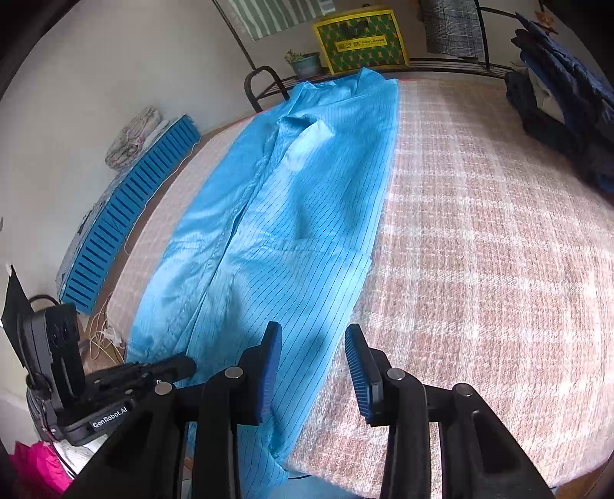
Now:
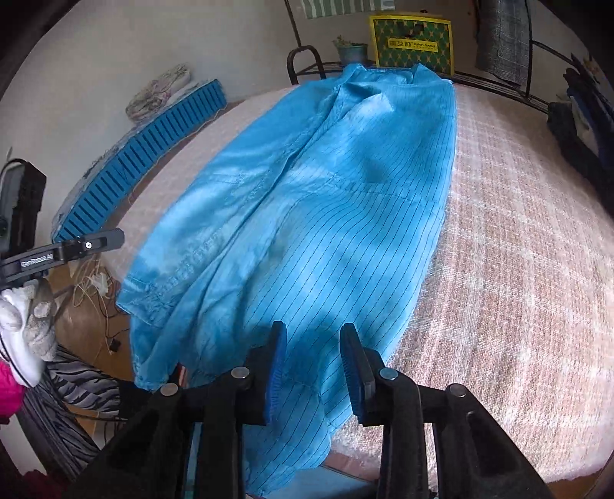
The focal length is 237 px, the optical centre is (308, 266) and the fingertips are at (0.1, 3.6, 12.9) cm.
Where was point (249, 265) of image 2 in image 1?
[212, 334]
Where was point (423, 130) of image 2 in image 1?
[358, 157]
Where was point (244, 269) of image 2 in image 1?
[209, 337]
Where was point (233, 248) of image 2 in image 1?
[197, 320]
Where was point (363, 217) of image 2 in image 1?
[289, 280]
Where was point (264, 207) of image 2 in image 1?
[217, 279]
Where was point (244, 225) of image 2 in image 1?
[203, 298]
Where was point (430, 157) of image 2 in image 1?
[358, 193]
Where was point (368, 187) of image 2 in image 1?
[295, 245]
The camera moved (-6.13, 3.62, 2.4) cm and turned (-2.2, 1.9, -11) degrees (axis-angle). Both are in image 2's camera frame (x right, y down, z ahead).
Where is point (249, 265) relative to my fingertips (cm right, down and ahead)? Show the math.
In image 1: (212, 334)
Lens distortion: too large to triangulate
Estimated depth ~ 16.4 cm
Right of the camera = (x - centre x) * depth / focal length = (249 - 308) * 16.4 / 237 = -4.1 cm
Down from the camera = (y - centre y) * depth / focal length = (265 - 266) * 16.4 / 237 = -0.1 cm
Offset = (right, down, depth) - fingertips = (-4.1, -0.1, 16.4) - (0.1, 3.6, 12.9) = (-4.2, -3.7, 3.5) cm
Is that point where the fingertips would close? no
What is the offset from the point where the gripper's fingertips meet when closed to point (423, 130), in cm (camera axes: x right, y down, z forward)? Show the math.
In image 1: (358, 157)
Lens distortion: too large to triangulate
Estimated depth ~ 22.1 cm
Right of the camera ~ 13.6 cm
Down from the camera ~ -16.0 cm
Offset = (right, down, depth) - fingertips = (13.6, -16.0, 22.1) - (0.1, 3.6, 12.9) = (13.5, -19.6, 9.2) cm
Is that point where the fingertips would close? no
